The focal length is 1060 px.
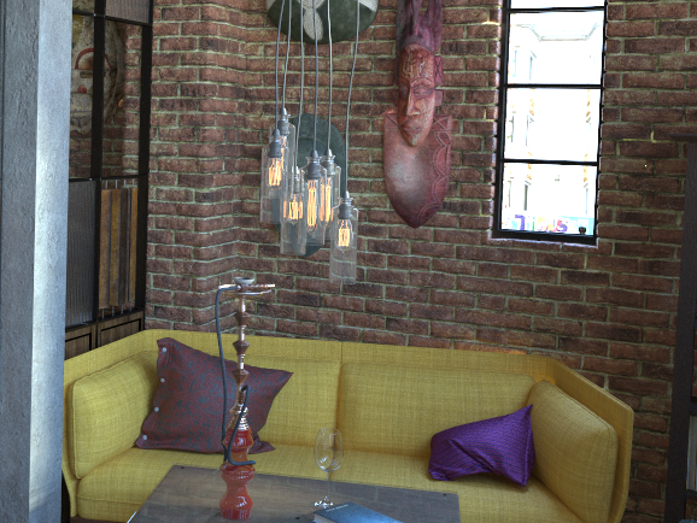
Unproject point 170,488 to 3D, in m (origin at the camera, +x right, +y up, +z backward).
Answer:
(-0.56, -0.72, -3.37)

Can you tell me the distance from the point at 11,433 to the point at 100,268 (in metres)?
0.96

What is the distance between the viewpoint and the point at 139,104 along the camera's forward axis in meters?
4.59

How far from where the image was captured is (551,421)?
4047 millimetres

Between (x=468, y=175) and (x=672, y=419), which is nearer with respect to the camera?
(x=672, y=419)

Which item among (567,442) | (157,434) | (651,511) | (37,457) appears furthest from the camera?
(651,511)

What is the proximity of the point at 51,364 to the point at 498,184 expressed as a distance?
2.01 m

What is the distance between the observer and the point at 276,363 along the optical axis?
4.45 m

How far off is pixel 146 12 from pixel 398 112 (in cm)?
117

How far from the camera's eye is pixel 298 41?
4.71 meters

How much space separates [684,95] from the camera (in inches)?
167

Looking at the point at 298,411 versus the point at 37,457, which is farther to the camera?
the point at 298,411

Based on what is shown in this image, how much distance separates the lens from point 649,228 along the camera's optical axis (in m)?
4.34

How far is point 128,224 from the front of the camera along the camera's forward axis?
4483 mm

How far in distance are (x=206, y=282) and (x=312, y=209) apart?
169cm

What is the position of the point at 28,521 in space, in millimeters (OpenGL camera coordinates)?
(-1092, -897, -3604)

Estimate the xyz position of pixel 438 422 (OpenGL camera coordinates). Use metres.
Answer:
(0.34, -0.62, -4.33)

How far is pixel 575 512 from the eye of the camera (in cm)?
384

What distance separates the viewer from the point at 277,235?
4.85 meters

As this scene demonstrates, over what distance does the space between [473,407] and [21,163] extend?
200 centimetres

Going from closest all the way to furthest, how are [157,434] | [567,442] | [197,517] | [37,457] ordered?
[197,517], [37,457], [567,442], [157,434]

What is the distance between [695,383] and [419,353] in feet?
3.37

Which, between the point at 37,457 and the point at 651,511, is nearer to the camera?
the point at 37,457
